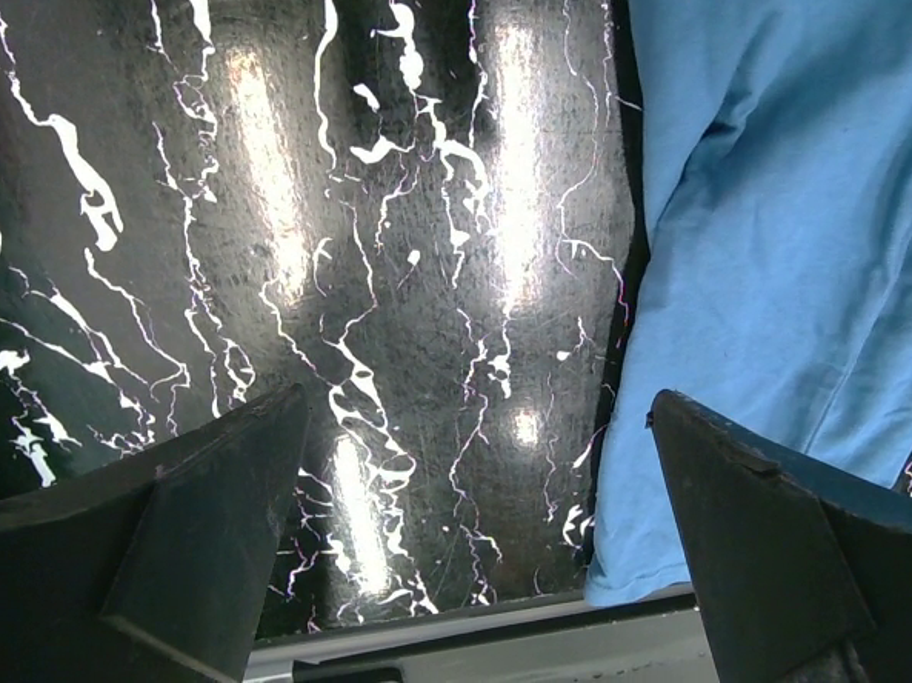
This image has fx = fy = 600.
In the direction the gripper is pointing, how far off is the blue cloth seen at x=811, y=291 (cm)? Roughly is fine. ~12 centimeters
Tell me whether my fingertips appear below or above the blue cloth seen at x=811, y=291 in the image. below
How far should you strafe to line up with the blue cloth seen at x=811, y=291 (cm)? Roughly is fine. 16 centimeters to the right
